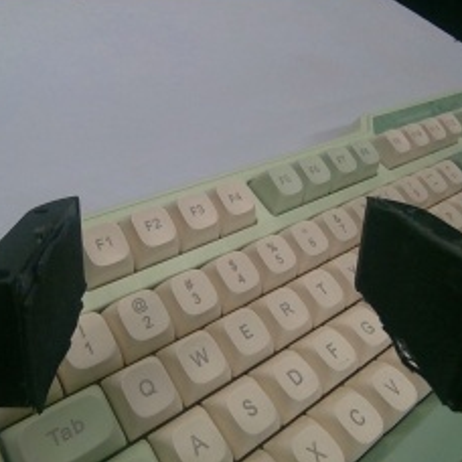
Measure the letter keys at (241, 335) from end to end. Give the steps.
True size: about 1.7 cm
Opposite edges: (229, 314), (256, 361)
Size in the image = sqrt((256 - 229)^2 + (361 - 314)^2) = 54 px
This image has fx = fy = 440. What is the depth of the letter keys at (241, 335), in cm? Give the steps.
Distance from the camera = focal length * true size / size in the image = 440 * 1.7 / 54 = 13.9 cm
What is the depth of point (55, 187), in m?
0.205
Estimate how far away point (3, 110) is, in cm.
23.2
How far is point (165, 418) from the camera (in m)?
0.119
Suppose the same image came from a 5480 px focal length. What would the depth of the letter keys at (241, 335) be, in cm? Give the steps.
Distance from the camera = focal length * true size / size in the image = 5480 * 1.7 / 54 = 172.5 cm
